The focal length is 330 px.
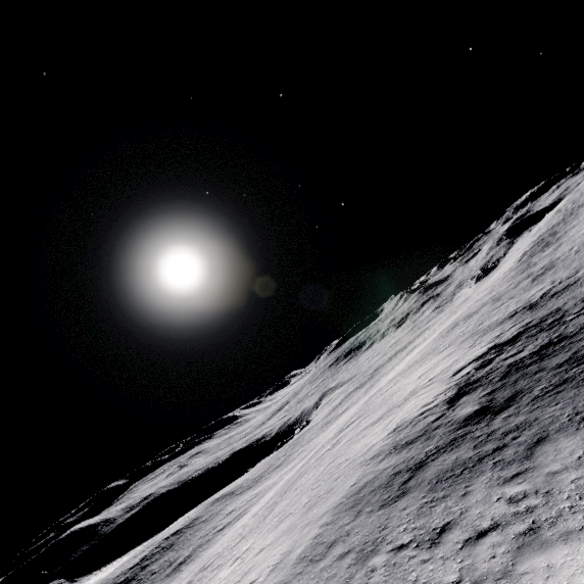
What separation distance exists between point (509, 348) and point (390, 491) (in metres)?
13.1

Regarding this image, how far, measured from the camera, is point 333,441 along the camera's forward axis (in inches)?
1133

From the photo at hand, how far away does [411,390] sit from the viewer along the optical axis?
24.7 metres

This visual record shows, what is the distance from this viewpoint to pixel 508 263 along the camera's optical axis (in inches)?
2953

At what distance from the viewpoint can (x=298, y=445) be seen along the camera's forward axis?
63087mm

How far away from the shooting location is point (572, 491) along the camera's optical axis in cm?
711

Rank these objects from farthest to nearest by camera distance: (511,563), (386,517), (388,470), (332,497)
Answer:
(332,497) → (388,470) → (386,517) → (511,563)

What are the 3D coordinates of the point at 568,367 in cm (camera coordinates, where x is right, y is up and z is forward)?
(1131, -309, 1360)

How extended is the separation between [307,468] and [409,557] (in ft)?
68.7

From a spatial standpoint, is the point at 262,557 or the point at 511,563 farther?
the point at 262,557

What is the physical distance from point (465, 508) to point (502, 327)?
21.9 m

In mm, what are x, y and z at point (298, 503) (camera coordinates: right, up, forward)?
(367, -11859, 18281)

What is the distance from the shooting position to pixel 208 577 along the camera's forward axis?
73.2 ft

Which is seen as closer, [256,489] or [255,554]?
[255,554]

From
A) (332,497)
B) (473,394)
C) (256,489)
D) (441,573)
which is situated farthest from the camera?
(256,489)

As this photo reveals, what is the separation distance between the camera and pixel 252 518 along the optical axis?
1144 inches

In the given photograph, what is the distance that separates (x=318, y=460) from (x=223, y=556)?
9849mm

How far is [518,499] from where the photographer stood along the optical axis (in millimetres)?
7782

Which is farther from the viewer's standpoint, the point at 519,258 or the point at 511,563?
the point at 519,258

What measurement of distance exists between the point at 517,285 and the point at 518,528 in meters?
43.7

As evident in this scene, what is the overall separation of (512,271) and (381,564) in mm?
65645

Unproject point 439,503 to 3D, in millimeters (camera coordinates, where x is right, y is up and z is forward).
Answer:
(4199, -6046, 9396)

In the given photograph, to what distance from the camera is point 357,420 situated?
1155 inches
